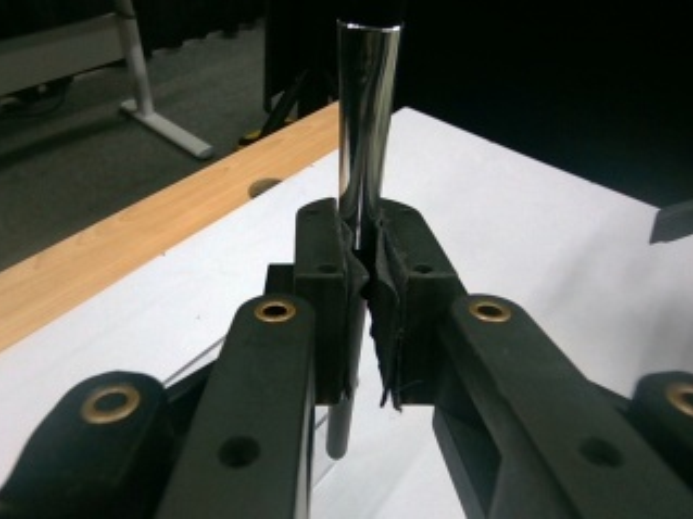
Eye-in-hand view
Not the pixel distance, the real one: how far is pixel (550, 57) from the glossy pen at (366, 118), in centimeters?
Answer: 93 cm
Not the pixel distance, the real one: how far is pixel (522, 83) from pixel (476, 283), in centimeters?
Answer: 66 cm
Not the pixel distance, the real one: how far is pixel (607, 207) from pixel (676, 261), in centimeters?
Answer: 9 cm
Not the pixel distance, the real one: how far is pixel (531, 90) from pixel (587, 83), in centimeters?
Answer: 11 cm
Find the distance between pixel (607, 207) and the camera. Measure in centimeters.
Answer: 52 cm
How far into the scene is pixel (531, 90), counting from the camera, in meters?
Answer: 0.92 m
